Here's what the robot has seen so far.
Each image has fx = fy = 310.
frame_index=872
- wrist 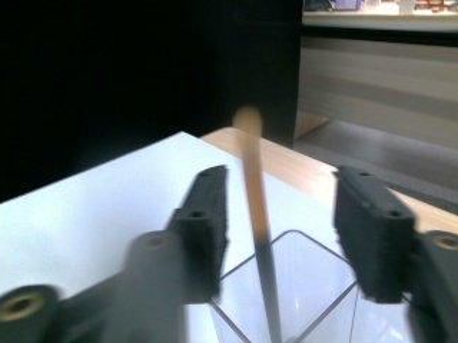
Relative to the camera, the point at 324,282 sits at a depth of 15.5 cm.
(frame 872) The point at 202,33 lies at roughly 114.1 cm from the camera.
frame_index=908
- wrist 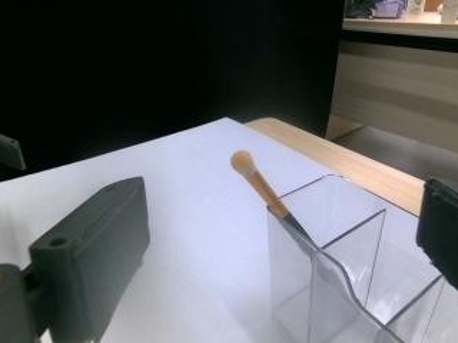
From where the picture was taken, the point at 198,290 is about 25.9 cm away.
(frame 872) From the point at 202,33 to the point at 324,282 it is 114.3 cm.
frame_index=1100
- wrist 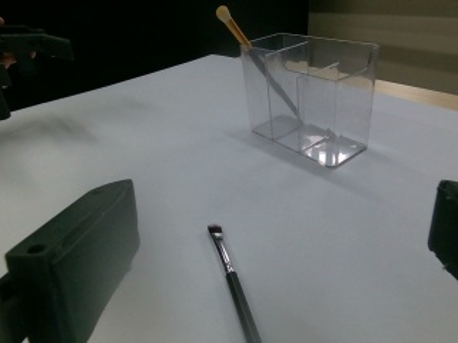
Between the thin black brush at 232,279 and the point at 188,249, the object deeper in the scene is the point at 188,249.
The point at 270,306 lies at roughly 18.0 cm from the camera.
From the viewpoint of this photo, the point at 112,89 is 59.9 cm away.
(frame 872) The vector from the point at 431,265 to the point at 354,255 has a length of 2.9 cm.
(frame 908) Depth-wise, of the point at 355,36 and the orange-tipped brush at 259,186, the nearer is the orange-tipped brush at 259,186.
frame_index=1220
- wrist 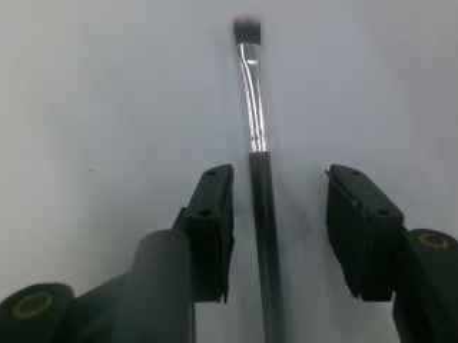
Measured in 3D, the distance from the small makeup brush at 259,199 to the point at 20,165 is 9.4 cm.
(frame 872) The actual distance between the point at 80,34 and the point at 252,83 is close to 61.2 cm.
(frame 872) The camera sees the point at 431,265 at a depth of 5.9 cm.
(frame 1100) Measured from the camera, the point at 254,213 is 25.1 cm away.
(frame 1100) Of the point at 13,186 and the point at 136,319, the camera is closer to the point at 136,319.
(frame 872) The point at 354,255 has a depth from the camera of 8.7 cm.
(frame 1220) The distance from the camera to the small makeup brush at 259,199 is 11.1 cm.
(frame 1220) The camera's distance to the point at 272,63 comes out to 11.6 cm.
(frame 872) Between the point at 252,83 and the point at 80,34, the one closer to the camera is the point at 80,34.
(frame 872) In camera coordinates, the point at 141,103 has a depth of 107.1 cm.
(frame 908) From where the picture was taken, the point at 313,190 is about 20.0 cm away.
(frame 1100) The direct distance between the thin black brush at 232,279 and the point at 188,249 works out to 4.8 cm.
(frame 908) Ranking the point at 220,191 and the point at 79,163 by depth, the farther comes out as the point at 79,163.
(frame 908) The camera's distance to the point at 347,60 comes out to 151.0 cm.
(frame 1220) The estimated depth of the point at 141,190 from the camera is 12.1 cm.
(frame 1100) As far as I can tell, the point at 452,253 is 7.8 cm from the camera.
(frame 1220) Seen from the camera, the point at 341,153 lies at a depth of 11.2 cm.
